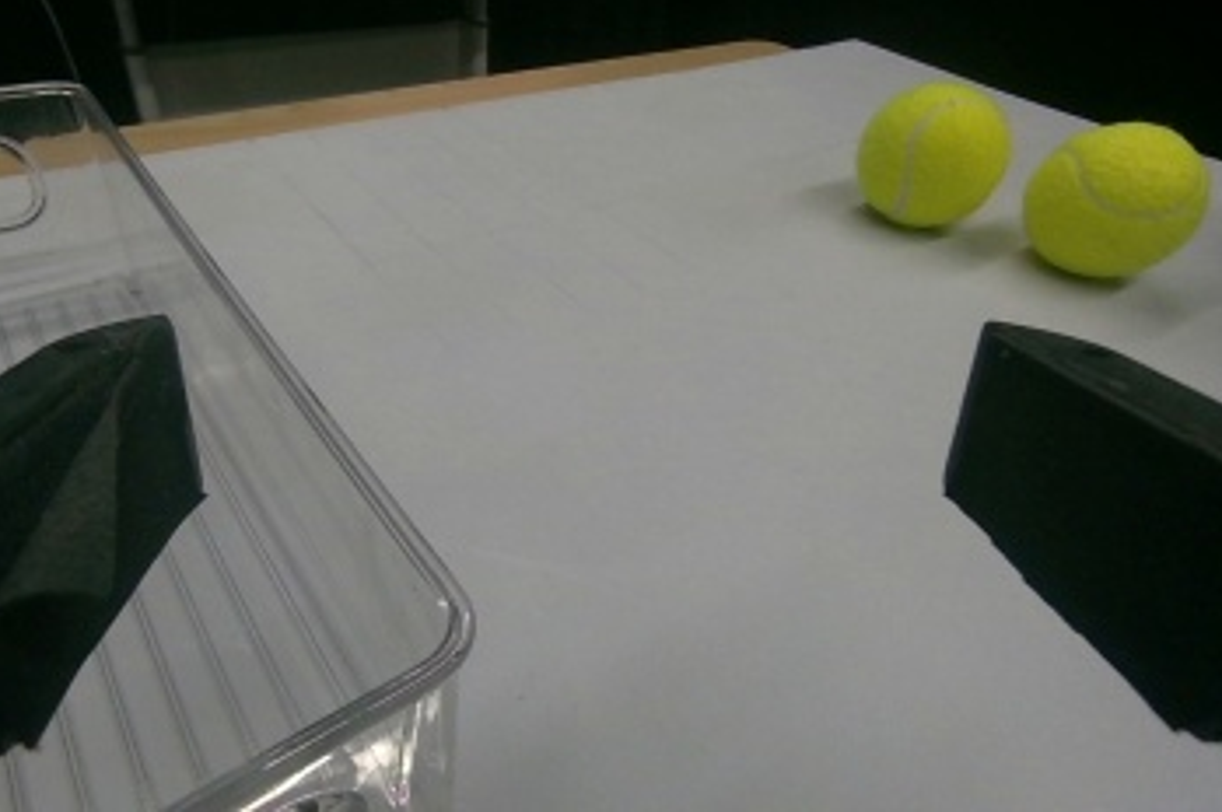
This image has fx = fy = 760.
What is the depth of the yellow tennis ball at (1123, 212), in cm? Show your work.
Real size ≈ 6.2 cm
Opposite edges: (1084, 134), (1148, 263)
Size in the image = √((1148 - 1084)² + (263 - 134)²) = 144 px
Distance = focal length · real size / size in the image = 760 · 6.2 / 144 = 32.7 cm
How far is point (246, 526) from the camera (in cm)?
19.9
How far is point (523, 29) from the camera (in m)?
1.412
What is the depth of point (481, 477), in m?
0.220
